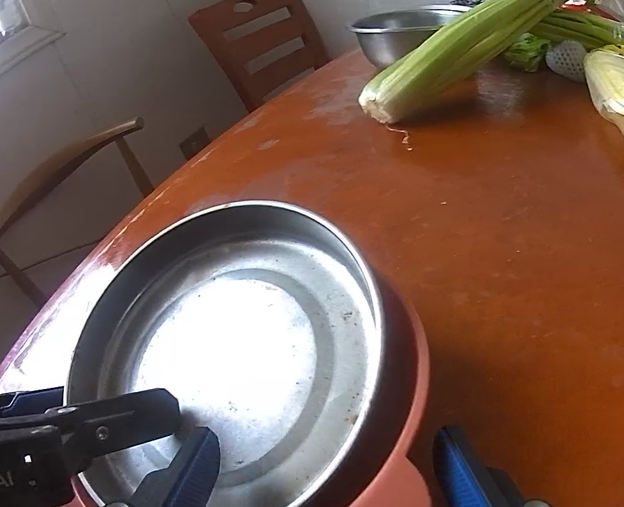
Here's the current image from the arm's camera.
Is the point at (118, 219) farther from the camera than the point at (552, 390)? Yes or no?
yes

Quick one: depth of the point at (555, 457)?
10.8 cm or so.

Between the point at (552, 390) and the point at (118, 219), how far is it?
Around 104.2 cm, point to point.

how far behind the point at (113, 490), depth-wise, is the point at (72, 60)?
Around 65.4 cm, I think.

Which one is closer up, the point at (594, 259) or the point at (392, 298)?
Going with the point at (392, 298).

